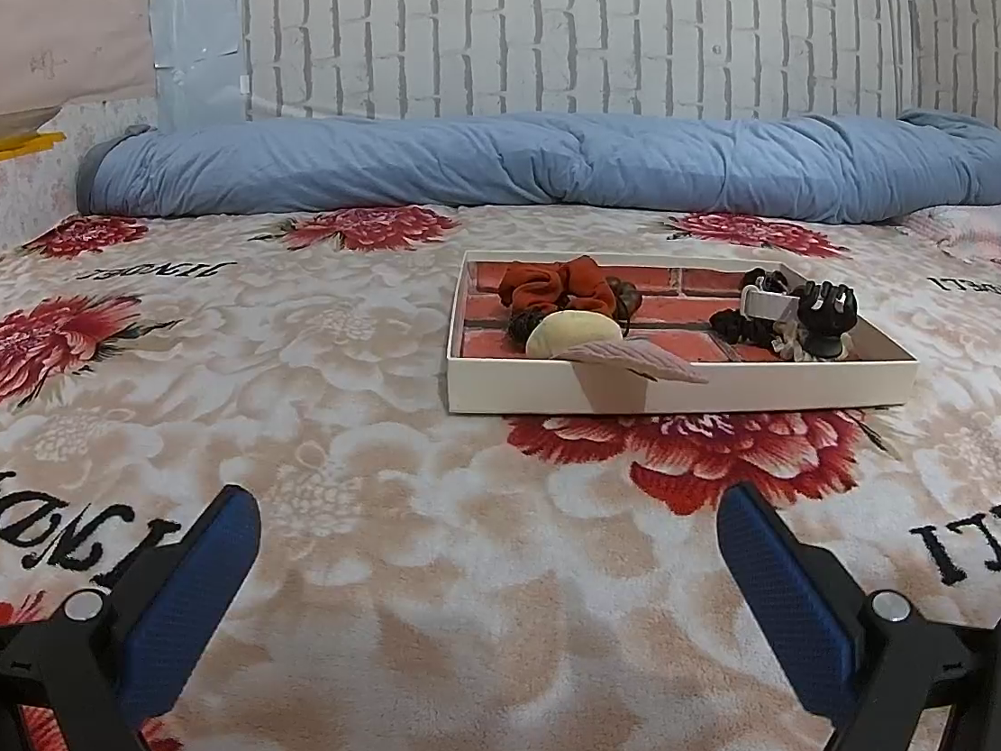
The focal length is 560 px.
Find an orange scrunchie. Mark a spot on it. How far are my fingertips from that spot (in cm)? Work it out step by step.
Where the fingertips would meet: pixel (484, 478), depth ≈ 13.1 cm
Orange scrunchie: pixel (528, 286), depth ≈ 39.5 cm
Ahead = object depth - fingertip depth = 39.5 - 13.1 = 26.4 cm
Right of the fingertips ≈ 3.1 cm
Down from the fingertips ≈ -6.8 cm
Straight-line distance = √(ahead² + right² + down²) = √(26.4² + 3.1² + (-6.8)²) = 27.4 cm
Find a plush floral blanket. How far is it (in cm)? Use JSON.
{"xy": [487, 689], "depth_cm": 15.8}
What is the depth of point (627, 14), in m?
1.15
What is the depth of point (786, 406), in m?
0.32
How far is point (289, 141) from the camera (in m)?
0.92
